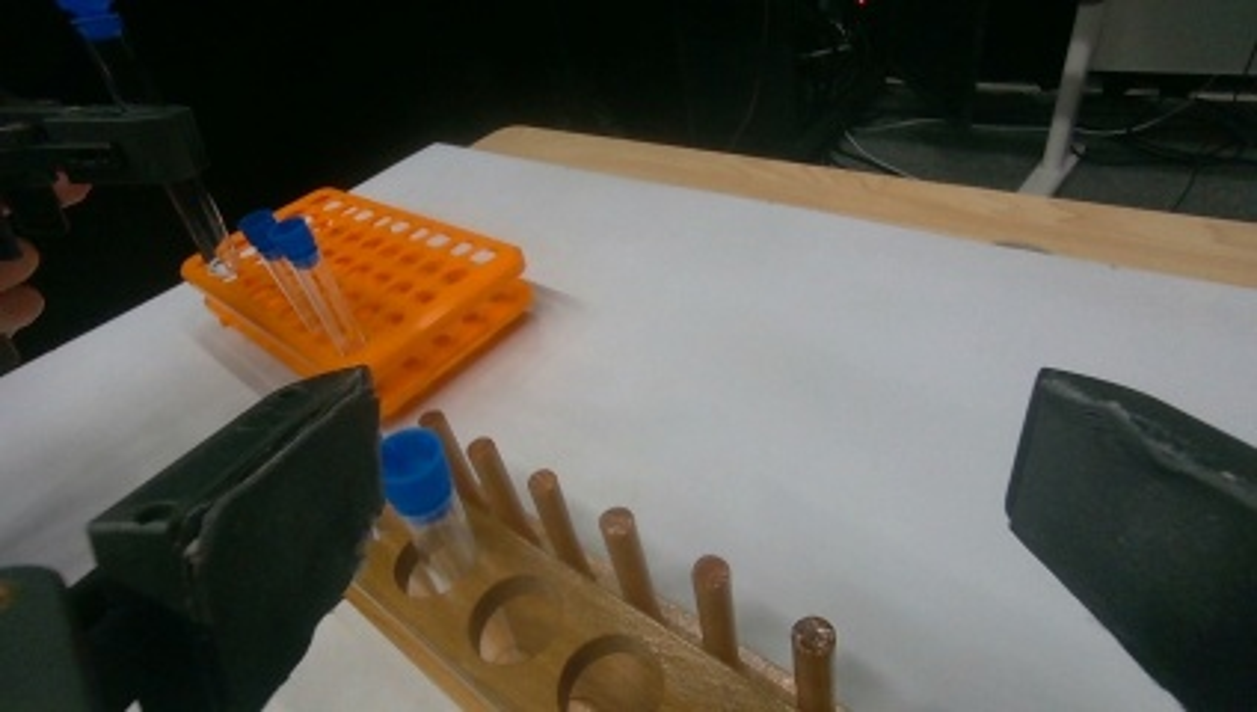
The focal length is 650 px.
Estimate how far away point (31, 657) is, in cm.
4.6
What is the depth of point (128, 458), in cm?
36.8
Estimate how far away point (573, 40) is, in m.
1.619
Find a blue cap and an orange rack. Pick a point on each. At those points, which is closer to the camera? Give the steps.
Blue cap: at (416, 467), depth ≈ 14.2 cm
Orange rack: at (434, 289), depth ≈ 35.6 cm
Comparison: 14.2 < 35.6
Answer: blue cap
